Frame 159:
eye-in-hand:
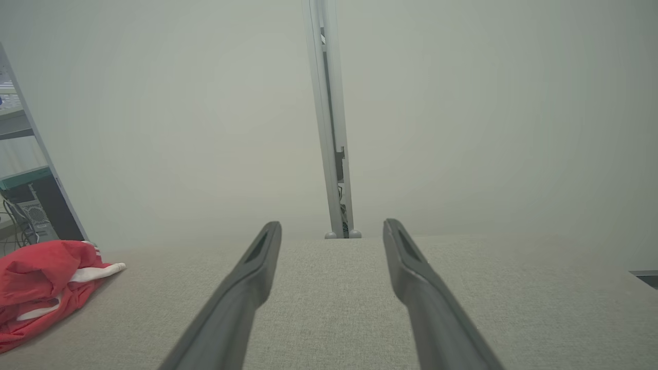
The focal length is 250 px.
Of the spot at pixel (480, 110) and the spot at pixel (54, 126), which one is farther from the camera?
The spot at pixel (54, 126).
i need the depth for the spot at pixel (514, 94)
57.8 cm.
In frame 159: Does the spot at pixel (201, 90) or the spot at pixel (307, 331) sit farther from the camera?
The spot at pixel (201, 90).
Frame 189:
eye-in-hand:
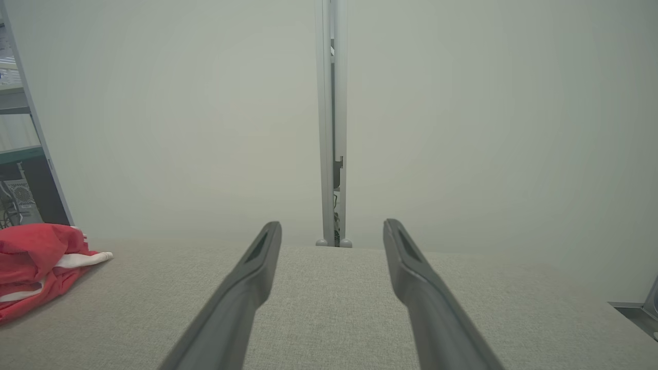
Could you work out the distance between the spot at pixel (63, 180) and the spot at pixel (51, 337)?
85.2 cm.
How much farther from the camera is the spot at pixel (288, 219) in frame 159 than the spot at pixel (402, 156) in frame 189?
10.7 cm.
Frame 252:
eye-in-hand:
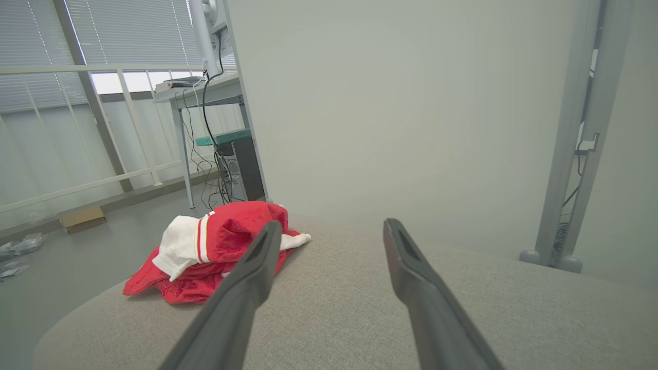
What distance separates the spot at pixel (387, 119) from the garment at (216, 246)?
52.5 cm.
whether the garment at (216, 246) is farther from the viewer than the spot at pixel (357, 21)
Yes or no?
No.
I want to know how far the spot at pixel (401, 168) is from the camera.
67.4 cm.
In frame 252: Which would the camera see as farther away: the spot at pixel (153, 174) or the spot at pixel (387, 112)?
The spot at pixel (153, 174).
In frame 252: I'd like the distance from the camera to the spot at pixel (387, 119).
65.0 cm.
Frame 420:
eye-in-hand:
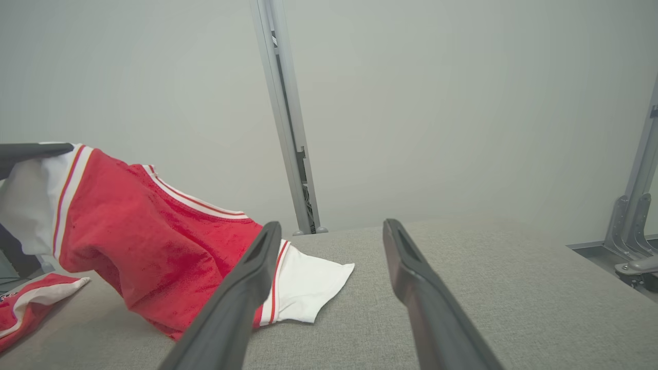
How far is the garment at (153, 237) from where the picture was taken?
26.4 cm.
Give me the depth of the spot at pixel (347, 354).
23.8 cm.
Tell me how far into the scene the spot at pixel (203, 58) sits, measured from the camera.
62.6 cm.
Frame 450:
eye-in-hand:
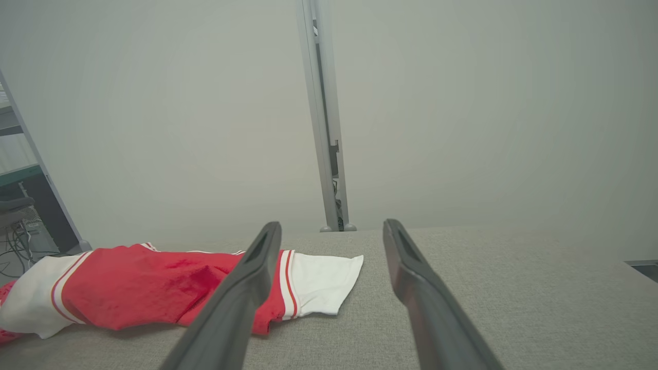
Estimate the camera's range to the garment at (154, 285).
28.1 cm.
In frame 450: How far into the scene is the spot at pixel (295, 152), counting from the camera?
70.3 cm.
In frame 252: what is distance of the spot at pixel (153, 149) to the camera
204.1 cm.
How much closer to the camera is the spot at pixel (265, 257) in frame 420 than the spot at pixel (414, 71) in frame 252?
48.6 cm.
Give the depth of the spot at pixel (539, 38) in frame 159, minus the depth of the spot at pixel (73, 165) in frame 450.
-25.9 cm.
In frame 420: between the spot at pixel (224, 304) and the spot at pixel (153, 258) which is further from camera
The spot at pixel (153, 258).
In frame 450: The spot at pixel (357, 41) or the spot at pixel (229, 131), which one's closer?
The spot at pixel (357, 41).
